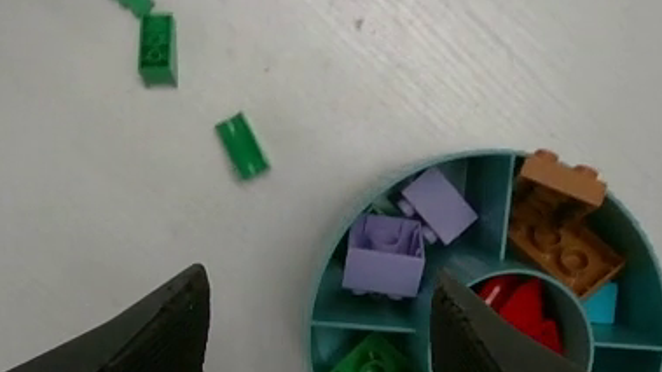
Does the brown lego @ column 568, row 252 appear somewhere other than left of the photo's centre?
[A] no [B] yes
[B] yes
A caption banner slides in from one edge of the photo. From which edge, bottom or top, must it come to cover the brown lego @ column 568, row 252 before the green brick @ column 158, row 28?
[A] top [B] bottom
[B] bottom
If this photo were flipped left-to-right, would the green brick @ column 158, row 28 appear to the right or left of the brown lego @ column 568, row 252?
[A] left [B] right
[B] right
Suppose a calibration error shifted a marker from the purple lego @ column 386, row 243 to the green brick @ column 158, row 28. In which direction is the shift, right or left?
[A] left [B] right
[A] left
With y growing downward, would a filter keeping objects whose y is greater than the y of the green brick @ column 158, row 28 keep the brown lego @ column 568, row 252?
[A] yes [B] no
[A] yes
